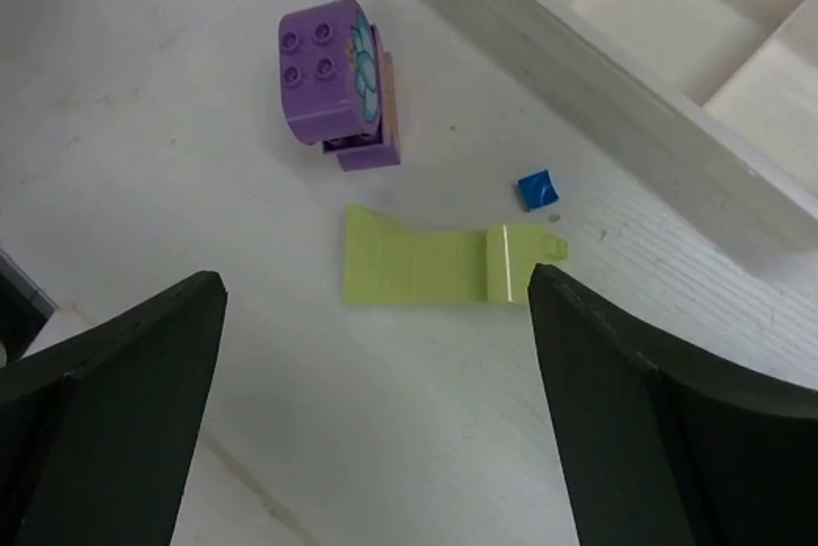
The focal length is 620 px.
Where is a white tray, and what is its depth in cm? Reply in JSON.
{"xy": [729, 21], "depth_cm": 30.5}
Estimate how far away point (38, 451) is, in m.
0.074
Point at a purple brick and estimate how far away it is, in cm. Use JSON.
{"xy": [329, 75], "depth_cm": 25.6}
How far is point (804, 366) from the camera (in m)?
0.275
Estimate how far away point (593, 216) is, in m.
0.305
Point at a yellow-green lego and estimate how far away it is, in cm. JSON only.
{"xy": [396, 266], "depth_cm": 28.4}
